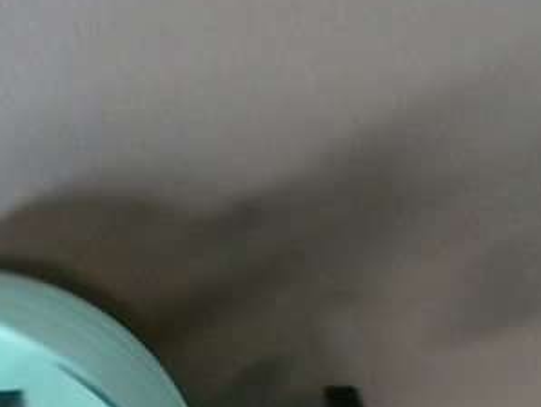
Q1. Does the camera see the spot at pixel (26, 355) from a shorter distance than the spot at pixel (120, 40)? Answer yes or no.
A1. No.

Q2. What's the camera's distance to the spot at pixel (512, 238) (meters)? Just the number.
A2. 0.184

Q3. Do you think the spot at pixel (142, 275) or the spot at pixel (505, 120) is closer to the camera?
A3. spot at pixel (505, 120)

